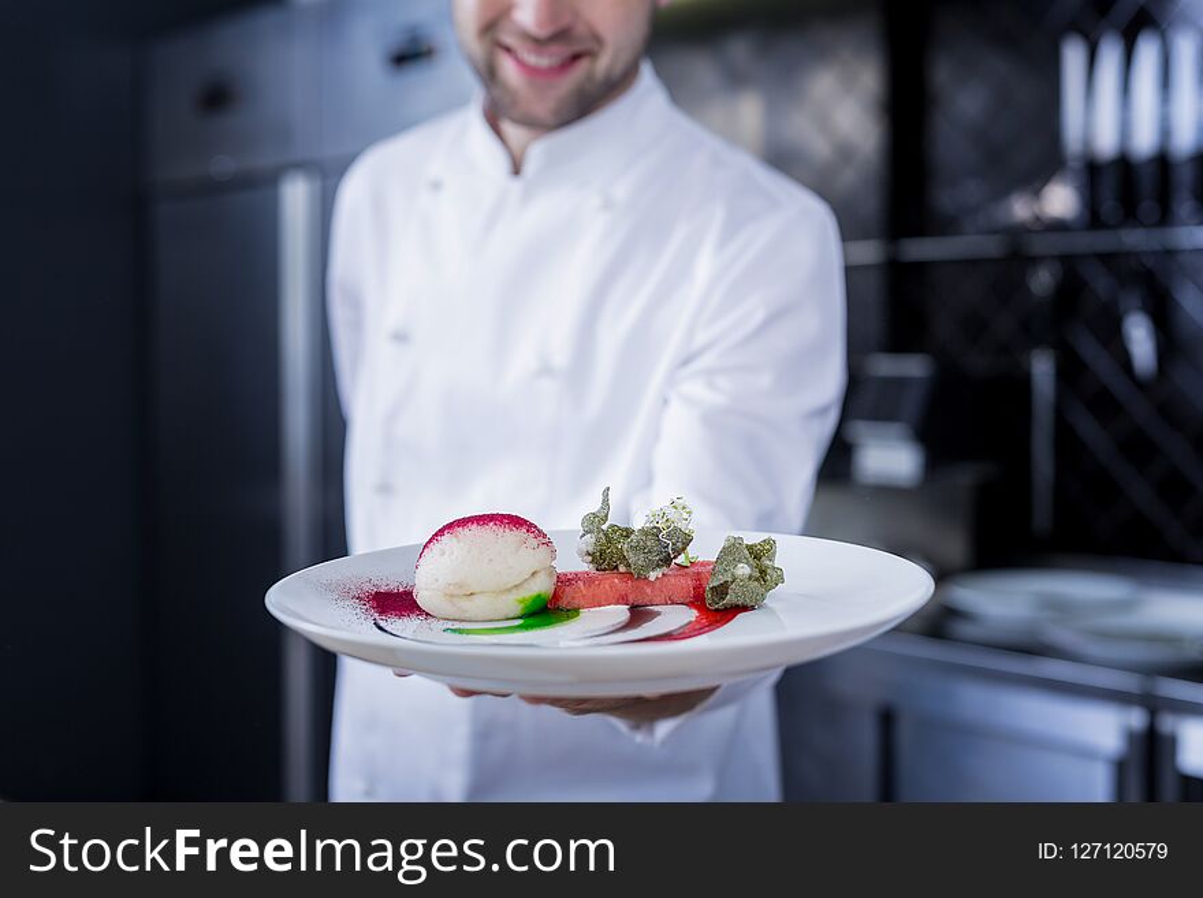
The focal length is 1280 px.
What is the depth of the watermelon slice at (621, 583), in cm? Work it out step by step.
Opposite edges: (552, 593), (709, 580)
Physical size: about 7.6 cm
Apparent size = sqrt((709 - 552)^2 + (593 - 580)^2) = 158 px
Depth = focal length * physical size / apparent size = 1280 * 7.6 / 158 = 61.6 cm
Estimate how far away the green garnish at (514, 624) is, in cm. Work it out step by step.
Opposite edges: (446, 631), (580, 612)
Physical size: about 6.3 cm
Apparent size = sqrt((580 - 446)^2 + (631 - 612)^2) = 135 px
Depth = focal length * physical size / apparent size = 1280 * 6.3 / 135 = 59.7 cm
